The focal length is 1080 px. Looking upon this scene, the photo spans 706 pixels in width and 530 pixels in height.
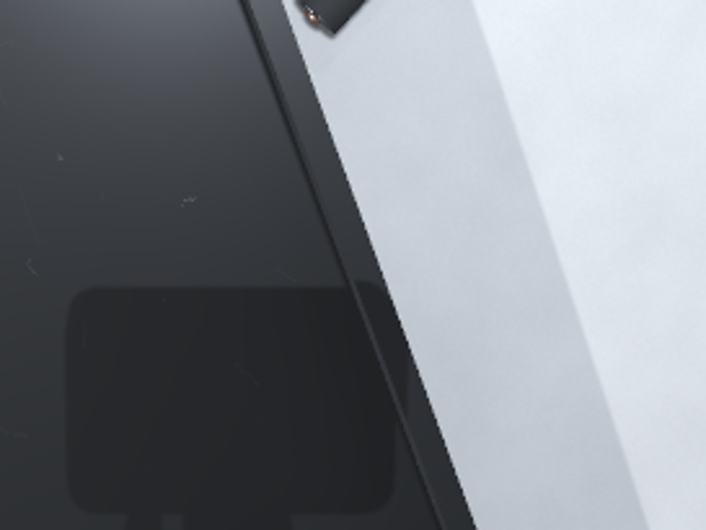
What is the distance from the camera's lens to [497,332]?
30.7cm

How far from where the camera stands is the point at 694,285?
31.1 cm

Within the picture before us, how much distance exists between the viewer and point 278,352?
0.971ft

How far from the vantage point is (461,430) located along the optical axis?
31.3 centimetres

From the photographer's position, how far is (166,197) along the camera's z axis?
0.280 meters

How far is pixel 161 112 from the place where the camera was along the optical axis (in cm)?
27.4

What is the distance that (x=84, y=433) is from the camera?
0.294m
